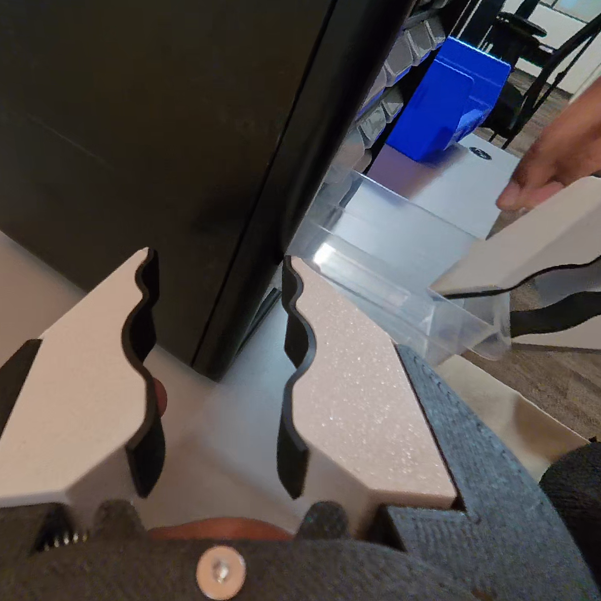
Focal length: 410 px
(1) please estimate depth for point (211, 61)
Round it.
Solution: Approximately 11 centimetres.
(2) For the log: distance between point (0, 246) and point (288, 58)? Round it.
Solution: Approximately 20 centimetres.
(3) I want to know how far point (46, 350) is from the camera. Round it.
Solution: Approximately 8 centimetres.
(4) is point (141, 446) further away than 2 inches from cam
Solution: Yes.
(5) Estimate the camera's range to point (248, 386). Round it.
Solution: Approximately 22 centimetres.
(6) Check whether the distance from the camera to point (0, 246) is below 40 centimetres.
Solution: Yes.
